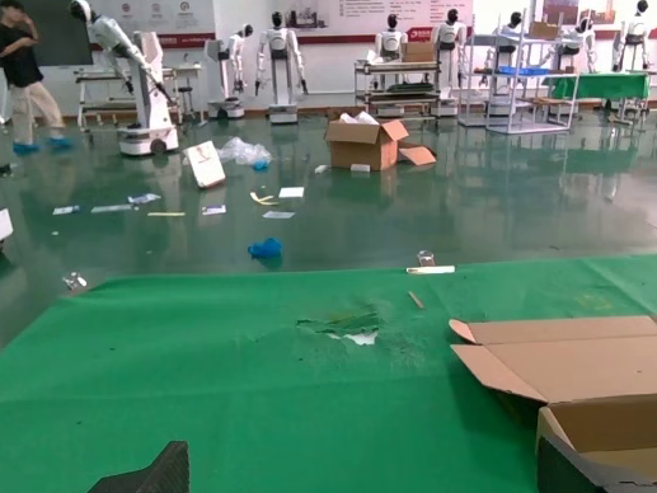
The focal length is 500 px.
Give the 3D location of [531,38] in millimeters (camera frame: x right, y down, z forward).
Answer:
(1903, -1946, 4562)

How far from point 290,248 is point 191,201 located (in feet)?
3.722

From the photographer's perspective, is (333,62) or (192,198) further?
(333,62)

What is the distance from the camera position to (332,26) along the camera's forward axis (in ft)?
18.123

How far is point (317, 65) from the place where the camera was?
227.00 inches

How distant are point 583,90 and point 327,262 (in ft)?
12.837

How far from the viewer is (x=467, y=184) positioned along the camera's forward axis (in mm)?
3725

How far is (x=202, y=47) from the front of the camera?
556.5 centimetres

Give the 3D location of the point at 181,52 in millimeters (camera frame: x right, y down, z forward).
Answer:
(-1620, -2134, 5510)

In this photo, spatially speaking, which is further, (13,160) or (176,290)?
(13,160)

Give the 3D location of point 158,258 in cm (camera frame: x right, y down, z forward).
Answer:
(-92.4, 6.5, 274.2)

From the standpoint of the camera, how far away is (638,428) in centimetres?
40.8

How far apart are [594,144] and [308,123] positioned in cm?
312.6

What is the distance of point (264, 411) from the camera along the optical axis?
49.4cm

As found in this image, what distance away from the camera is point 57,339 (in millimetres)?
632

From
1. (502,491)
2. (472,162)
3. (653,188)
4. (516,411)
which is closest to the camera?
(502,491)

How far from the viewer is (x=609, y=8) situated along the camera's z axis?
5.299 meters

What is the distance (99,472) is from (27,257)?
2700 mm

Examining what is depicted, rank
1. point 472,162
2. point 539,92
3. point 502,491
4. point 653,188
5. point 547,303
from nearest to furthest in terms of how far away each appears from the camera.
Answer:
point 502,491, point 547,303, point 653,188, point 472,162, point 539,92

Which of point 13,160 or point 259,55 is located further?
point 259,55

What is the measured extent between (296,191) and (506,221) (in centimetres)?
150.9

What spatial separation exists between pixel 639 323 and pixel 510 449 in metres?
0.289

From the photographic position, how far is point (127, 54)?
4292 millimetres
